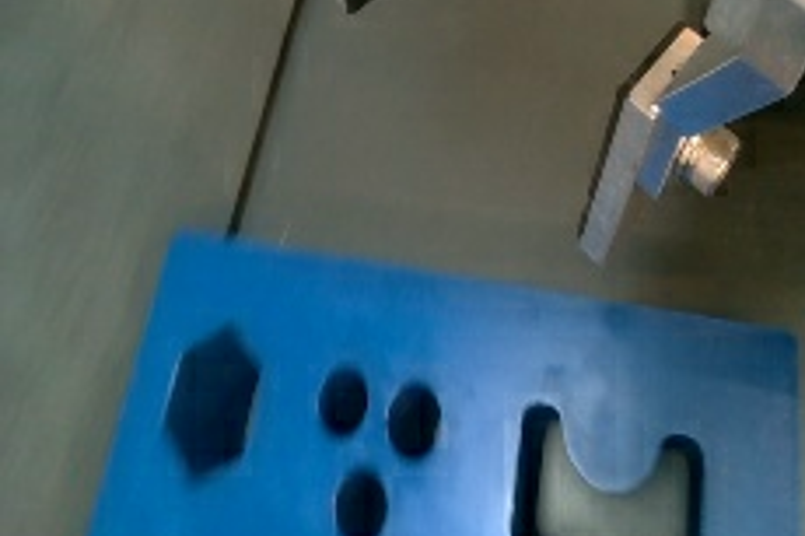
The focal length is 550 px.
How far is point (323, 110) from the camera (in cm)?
29.0
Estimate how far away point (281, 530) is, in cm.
18.1
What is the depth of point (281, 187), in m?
0.284
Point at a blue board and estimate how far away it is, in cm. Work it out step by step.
Location: (313, 450)
Opposite edges: (117, 439), (796, 439)
Size in the image = 796 - 117 = 679 px
Physical size: about 23.1 cm
Distance from the camera = focal length * physical size / size in the image = 550 * 23.1 / 679 = 18.7 cm
